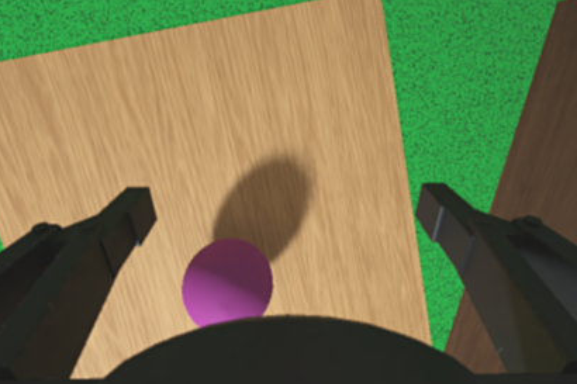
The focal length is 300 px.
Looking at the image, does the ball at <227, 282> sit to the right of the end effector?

no

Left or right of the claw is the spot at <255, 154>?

left

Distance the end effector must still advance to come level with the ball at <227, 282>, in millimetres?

roughly 48 millimetres

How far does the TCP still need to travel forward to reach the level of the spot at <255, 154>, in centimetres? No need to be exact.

roughly 14 centimetres

